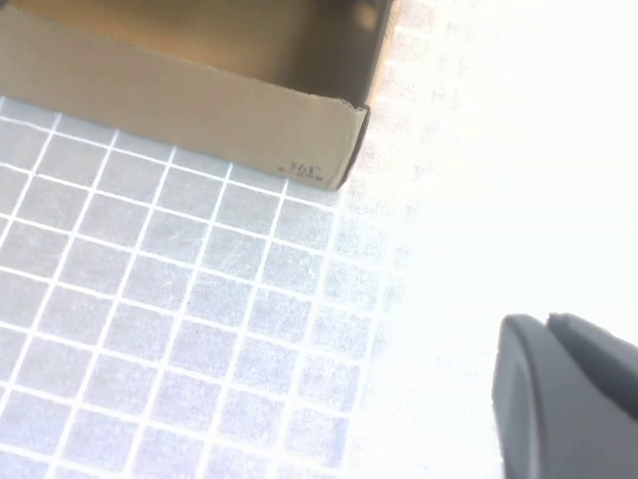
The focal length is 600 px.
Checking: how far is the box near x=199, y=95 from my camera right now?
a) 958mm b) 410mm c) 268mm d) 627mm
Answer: b)
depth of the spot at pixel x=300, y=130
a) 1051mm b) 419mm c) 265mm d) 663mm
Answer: b)
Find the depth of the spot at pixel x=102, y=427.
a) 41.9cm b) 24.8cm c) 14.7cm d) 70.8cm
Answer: a)
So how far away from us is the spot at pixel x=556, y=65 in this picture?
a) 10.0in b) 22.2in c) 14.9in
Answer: b)
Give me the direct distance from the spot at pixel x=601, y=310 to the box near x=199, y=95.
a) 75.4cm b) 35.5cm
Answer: b)
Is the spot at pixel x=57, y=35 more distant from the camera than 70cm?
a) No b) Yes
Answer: a)
